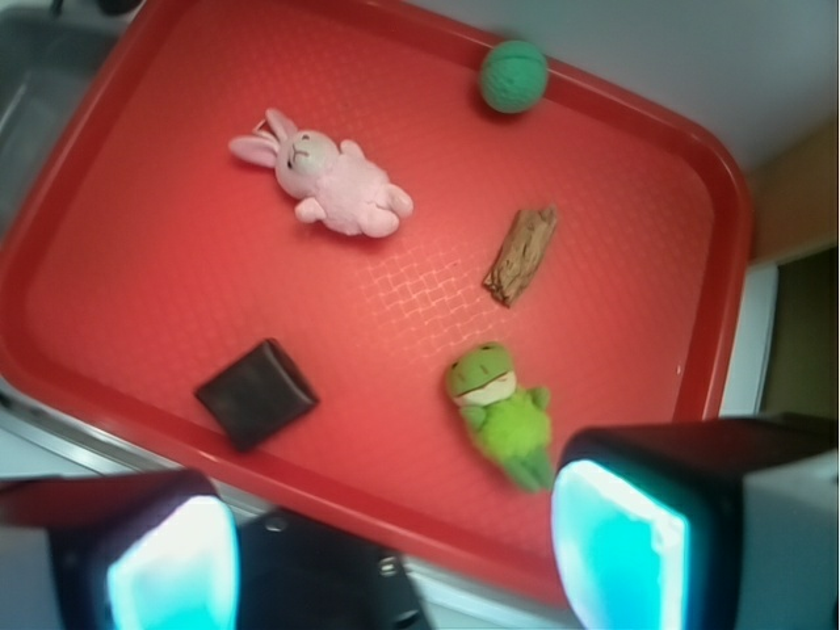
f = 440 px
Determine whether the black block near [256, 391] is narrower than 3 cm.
No.
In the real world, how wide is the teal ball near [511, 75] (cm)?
About 4.4 cm.
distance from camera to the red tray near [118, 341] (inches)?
About 9.8 in.
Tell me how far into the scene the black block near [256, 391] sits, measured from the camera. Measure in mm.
About 234 mm.
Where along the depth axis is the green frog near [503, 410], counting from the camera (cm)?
About 23.8 cm.
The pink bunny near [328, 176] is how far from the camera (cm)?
About 25.4 cm.
